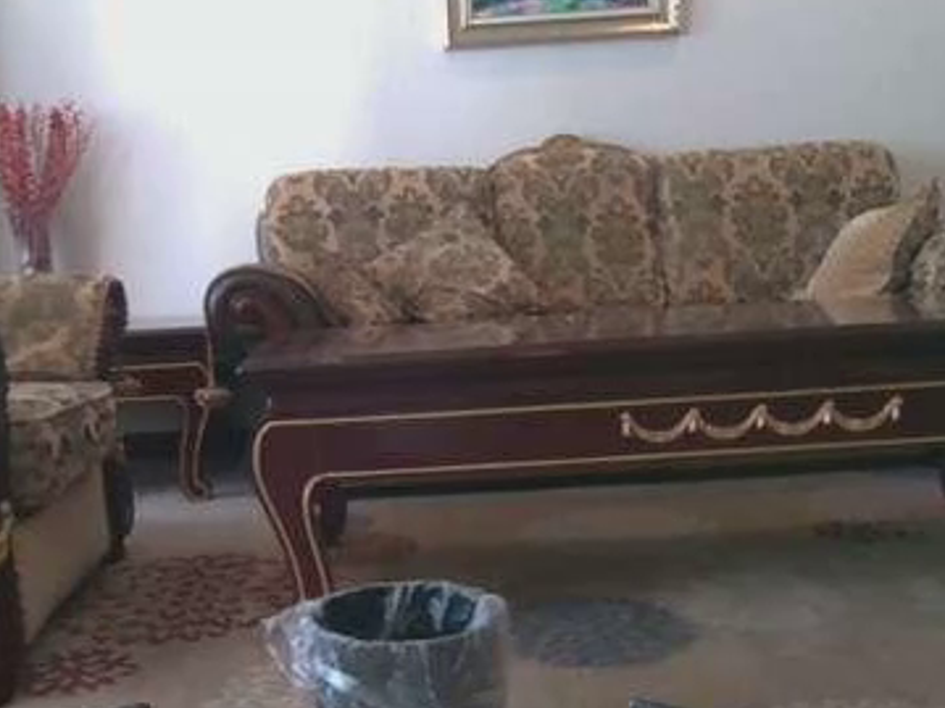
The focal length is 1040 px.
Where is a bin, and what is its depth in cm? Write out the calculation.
Pixel: (401, 690)
Opposite edges: (315, 697), (507, 694)
Apparent size = √((507 − 315)² + (697 − 694)²) = 192 px
Real size ≈ 21.3 cm
Distance = focal length × real size ÷ apparent size = 1040 × 21.3 ÷ 192 = 115.4 cm
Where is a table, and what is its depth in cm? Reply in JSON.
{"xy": [730, 377], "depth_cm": 168.4}
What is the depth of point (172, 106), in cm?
362.8
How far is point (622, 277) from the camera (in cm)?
336.8
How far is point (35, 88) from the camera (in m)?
3.625
